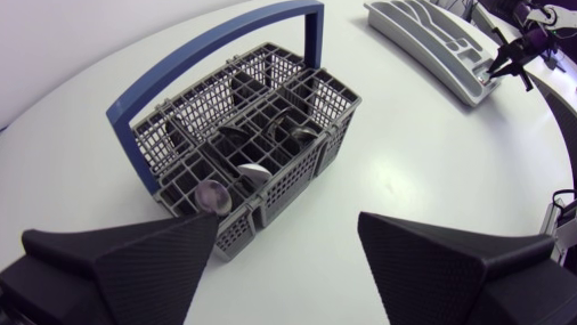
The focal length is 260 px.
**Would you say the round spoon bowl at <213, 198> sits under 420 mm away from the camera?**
Yes

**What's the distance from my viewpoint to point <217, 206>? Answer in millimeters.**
189 mm

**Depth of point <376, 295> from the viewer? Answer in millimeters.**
273 mm

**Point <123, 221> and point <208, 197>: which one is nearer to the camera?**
Point <208, 197>

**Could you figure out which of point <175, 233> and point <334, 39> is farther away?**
Point <334, 39>

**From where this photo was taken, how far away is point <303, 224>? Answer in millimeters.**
317 mm

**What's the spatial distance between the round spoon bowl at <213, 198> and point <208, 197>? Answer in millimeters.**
4 mm

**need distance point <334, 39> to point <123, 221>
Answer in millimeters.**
535 mm

